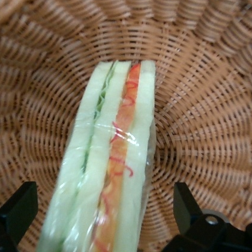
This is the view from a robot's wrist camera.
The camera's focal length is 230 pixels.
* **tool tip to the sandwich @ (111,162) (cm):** 3.8
